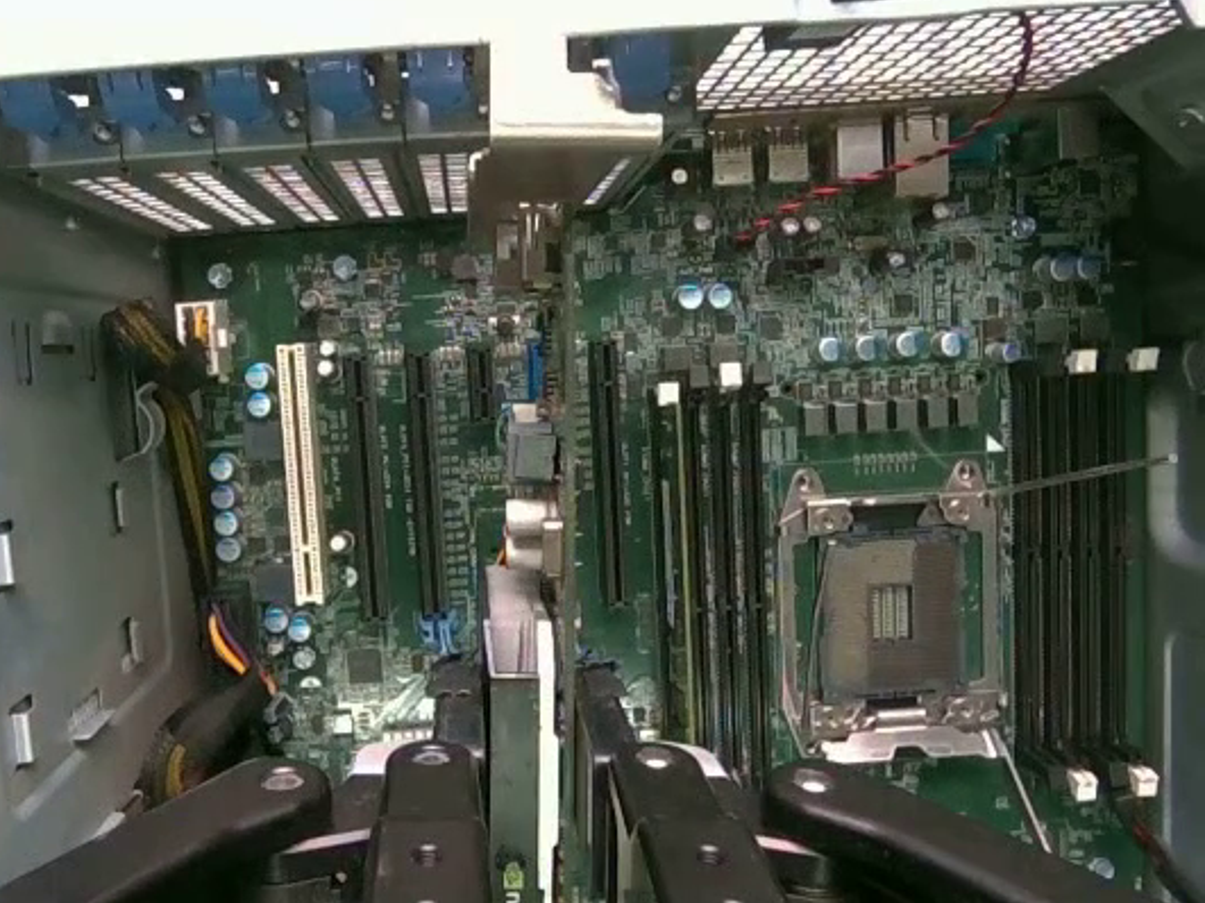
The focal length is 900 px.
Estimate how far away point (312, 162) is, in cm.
20.5
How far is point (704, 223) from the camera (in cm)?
28.7
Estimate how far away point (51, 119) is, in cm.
18.1
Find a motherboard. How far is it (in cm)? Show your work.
Pixel: (799, 429)
Edges: (218, 555), (1139, 497)
Apparent size = √((1139 − 218)² + (555 − 497)²) = 923 px
Physical size ≈ 31.7 cm
Depth = focal length × physical size ÷ apparent size = 900 × 31.7 ÷ 923 = 30.9 cm
